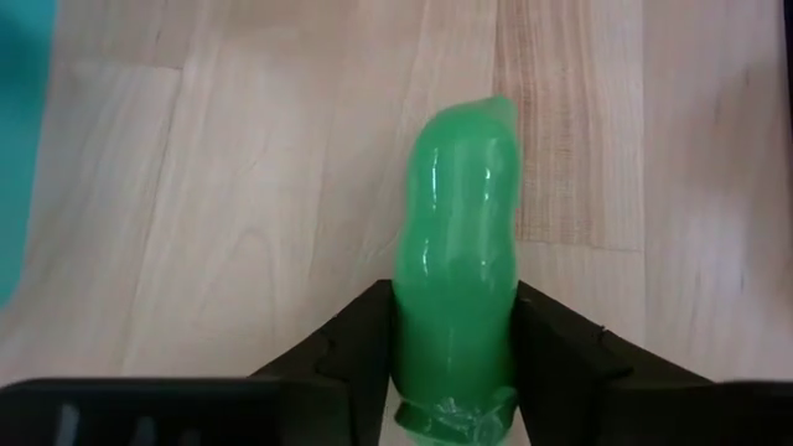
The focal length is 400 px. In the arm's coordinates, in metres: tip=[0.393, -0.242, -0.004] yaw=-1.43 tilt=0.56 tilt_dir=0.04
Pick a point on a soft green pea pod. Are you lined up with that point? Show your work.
Soft green pea pod: at (455, 248)
Going straight down, the gripper lands at: (437, 297)
Gap right in the image ≈ 0.000 m
Gap up in the image ≈ 0.008 m
Image right, in the arm's axes = (cos(yaw), sin(yaw)) = (cos(-1.43), sin(-1.43)) = (0.140, -0.990)
Image up, in the arm's axes = (-sin(yaw), cos(yaw)) = (0.990, 0.140)
Move = gap right * image right + gap up * image up = 0.000 * (0.140, -0.990) + 0.008 * (0.990, 0.140) = (0.008, 0.001) m
Goal = tip + move = (0.393, -0.242) + (0.008, 0.001) = (0.401, -0.241) m
Length of the move = sqrt(0.008^2 + 0.001^2) = 0.008 m
Lined up (within 0.02 m)? 0.008 < 0.02, so yes
